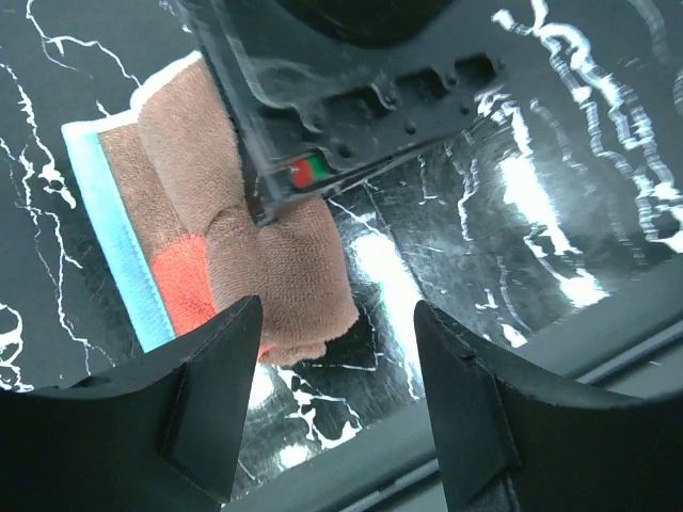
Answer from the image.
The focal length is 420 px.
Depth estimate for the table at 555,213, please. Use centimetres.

about 22.2 cm

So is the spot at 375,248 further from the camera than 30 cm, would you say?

nope

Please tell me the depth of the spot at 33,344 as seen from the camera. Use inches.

about 8.4 in

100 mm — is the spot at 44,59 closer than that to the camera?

nope

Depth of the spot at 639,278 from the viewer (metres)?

about 0.223 m

